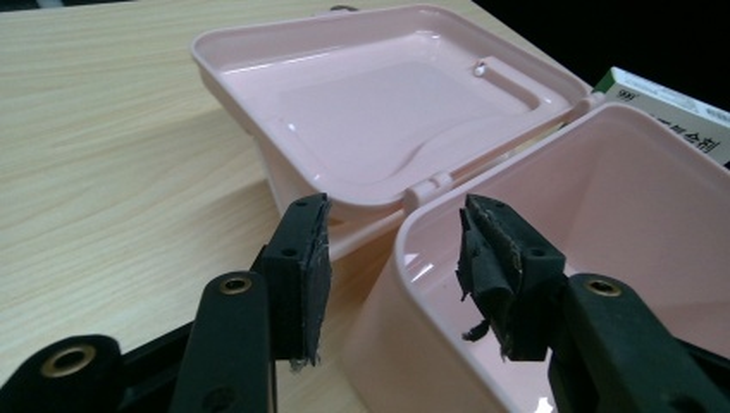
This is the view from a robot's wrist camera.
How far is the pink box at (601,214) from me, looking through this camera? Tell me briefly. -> Depth: 27.0 centimeters.
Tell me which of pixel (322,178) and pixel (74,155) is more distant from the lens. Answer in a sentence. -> Pixel (74,155) is farther.
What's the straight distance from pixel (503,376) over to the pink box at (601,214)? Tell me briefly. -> 13.6 centimeters
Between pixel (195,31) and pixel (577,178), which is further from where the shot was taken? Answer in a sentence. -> It's pixel (195,31).
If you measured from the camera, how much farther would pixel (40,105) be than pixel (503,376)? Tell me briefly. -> About 4.1 centimeters further away.
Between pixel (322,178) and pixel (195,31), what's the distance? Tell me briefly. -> About 32.5 centimeters, straight-line.
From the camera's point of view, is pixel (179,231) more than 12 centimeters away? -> yes
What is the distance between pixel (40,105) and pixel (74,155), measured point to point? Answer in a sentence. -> I get 6.0 centimeters.
